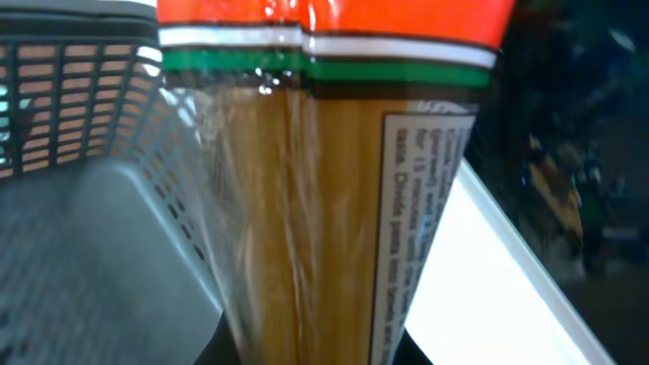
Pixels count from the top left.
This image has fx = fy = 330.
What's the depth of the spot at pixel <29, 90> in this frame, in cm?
approx. 32.0 centimetres
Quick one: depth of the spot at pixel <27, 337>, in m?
approx. 0.351 metres
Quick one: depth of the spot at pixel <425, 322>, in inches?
approx. 18.8 inches
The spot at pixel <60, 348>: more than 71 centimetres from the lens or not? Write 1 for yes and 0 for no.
0
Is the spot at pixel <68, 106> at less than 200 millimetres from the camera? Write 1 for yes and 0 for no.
0
